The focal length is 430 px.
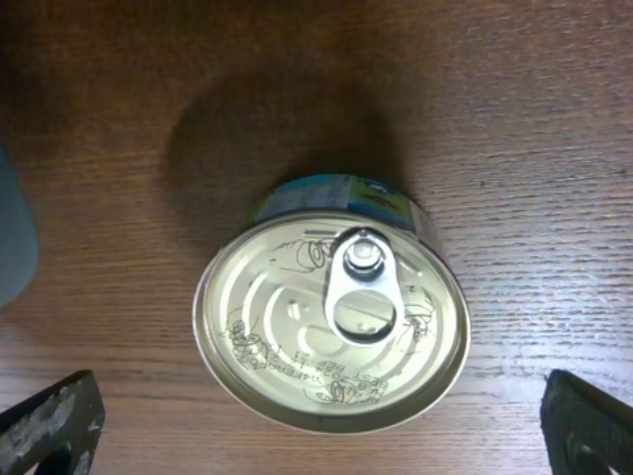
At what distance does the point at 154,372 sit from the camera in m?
0.177

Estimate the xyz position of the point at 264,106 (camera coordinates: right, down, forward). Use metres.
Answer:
(-0.015, -0.039, 0.126)

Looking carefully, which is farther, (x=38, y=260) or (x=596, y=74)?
(x=38, y=260)

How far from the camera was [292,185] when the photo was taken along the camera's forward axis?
128mm

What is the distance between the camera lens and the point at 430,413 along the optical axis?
17.0 centimetres

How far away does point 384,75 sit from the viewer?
119mm

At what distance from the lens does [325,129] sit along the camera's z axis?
12.7 cm

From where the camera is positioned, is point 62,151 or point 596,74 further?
point 62,151

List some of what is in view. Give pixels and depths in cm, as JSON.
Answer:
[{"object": "can", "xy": [331, 323], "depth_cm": 11.9}]

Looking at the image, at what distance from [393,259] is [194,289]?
0.269ft

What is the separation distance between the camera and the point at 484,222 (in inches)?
5.26

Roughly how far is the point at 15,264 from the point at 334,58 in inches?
4.90

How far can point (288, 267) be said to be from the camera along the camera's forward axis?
0.373ft

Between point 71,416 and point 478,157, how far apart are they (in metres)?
0.120

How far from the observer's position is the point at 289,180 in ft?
0.443

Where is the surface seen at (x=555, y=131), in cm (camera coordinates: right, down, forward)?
(6.8, -3.0, 12.0)

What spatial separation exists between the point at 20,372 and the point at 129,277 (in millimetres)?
80
